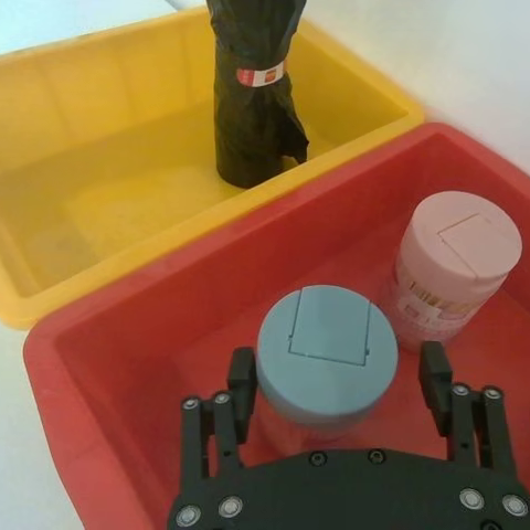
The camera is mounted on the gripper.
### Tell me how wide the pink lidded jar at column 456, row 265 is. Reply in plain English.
Around 1.8 in, I'd say.

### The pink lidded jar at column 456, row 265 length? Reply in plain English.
It measures roughly 3.0 in.

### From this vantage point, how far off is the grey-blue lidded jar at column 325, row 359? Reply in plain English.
About 6.0 in.

